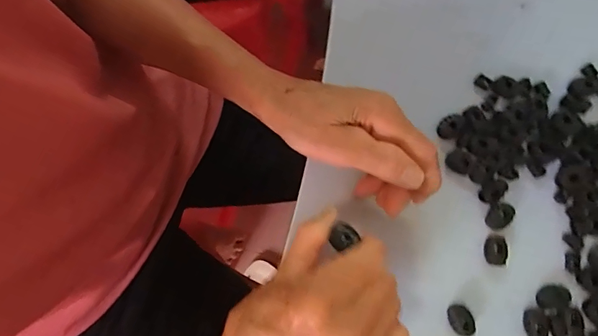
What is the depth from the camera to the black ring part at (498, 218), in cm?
31.6
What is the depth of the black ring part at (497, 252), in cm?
30.8
